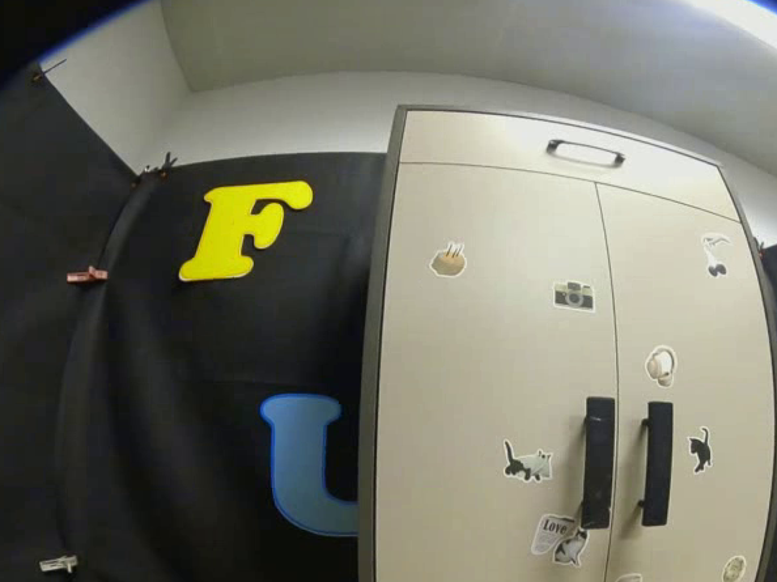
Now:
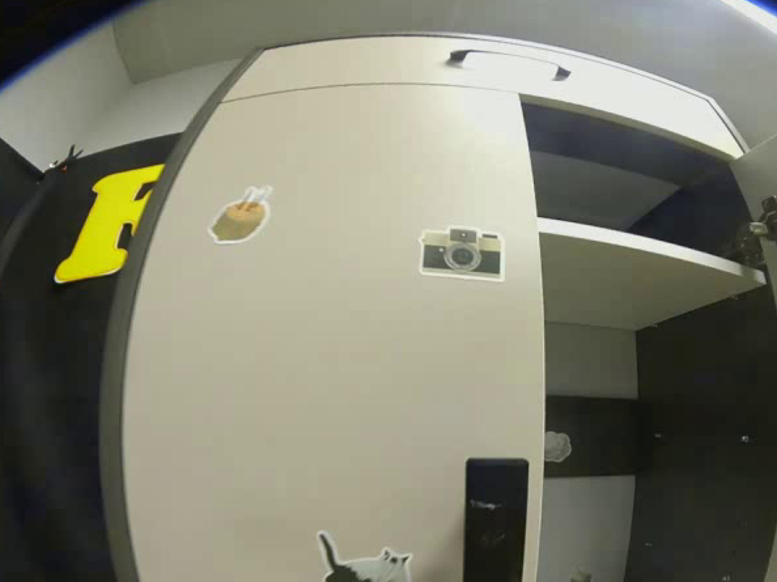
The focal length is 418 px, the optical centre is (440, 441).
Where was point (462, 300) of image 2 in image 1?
[577, 322]
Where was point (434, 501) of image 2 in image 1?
[567, 425]
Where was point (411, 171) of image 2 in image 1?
[544, 245]
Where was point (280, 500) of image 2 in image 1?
[486, 423]
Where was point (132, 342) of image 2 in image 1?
[384, 330]
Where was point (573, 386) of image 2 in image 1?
hidden
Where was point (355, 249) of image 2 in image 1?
[521, 291]
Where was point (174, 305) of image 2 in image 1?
[414, 311]
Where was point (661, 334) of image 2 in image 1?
hidden
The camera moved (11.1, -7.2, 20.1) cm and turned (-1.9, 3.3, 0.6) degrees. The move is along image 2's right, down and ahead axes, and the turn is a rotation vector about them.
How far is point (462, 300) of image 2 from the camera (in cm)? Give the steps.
Match in image 1: (577, 322)
Lens distortion: too large to triangulate
Estimated depth ≈ 22.4 cm
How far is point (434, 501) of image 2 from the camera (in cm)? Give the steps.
Match in image 1: (567, 425)
Lens distortion: too large to triangulate
Estimated depth ≈ 22.7 cm
